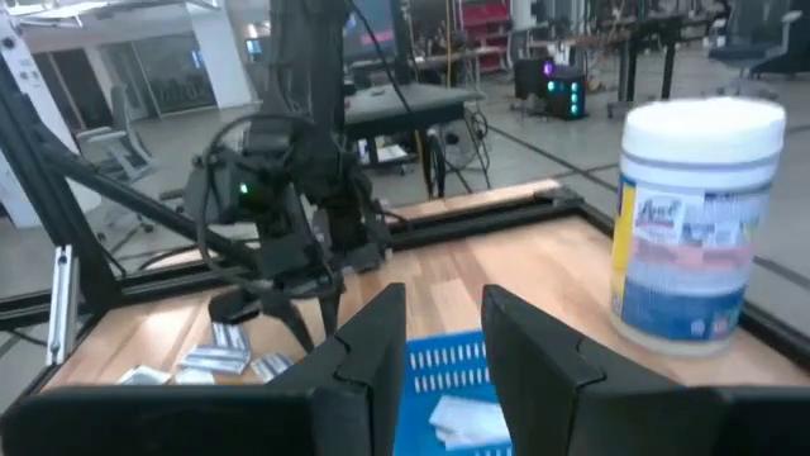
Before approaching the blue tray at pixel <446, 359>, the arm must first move 2.6 centimeters to the right and 18.0 centimeters down.
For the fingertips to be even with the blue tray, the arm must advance 20.4 centimeters.
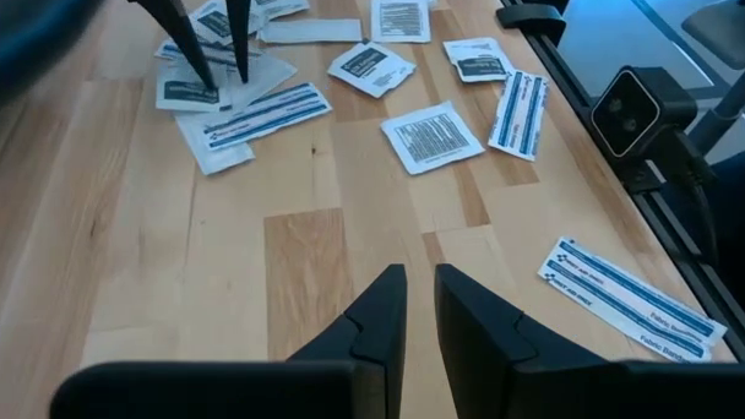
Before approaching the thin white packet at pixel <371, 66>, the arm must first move 2.3 centimeters to the left and 5.9 centimeters up.
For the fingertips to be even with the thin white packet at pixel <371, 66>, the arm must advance 24.1 centimeters.
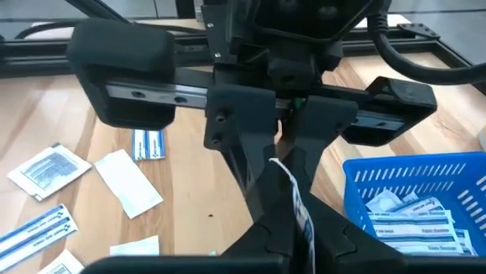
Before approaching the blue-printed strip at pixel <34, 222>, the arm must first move 22.0 centimeters to the left and 8.8 centimeters down.
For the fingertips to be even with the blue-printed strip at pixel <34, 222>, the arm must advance 10.8 centimeters.
